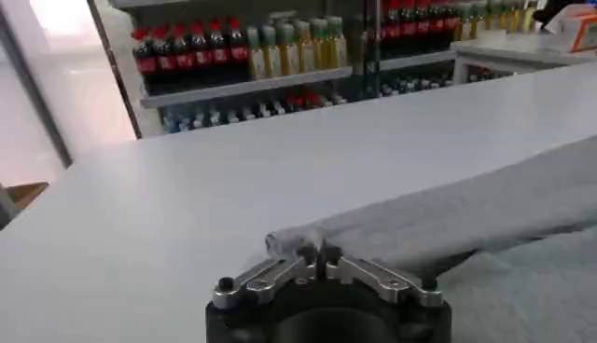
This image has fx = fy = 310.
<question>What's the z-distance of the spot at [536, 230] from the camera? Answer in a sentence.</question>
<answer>The estimated depth of the spot at [536, 230] from the camera is 25.7 cm.</answer>
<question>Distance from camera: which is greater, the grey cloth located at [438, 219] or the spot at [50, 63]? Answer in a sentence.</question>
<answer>Depth comparison of the grey cloth located at [438, 219] and the spot at [50, 63]: the farther is the spot at [50, 63].</answer>
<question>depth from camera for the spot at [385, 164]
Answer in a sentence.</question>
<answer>In camera coordinates, the spot at [385, 164] has a depth of 39.1 cm.</answer>
